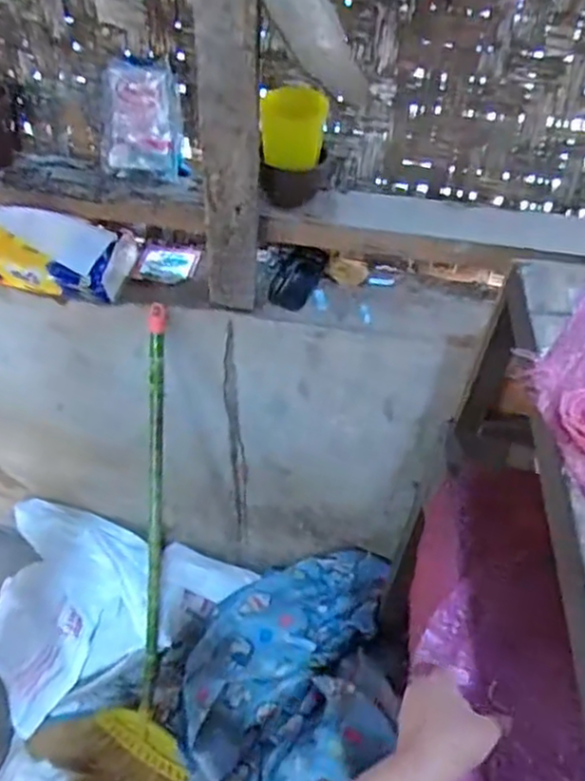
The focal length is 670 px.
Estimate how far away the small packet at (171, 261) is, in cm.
94.4
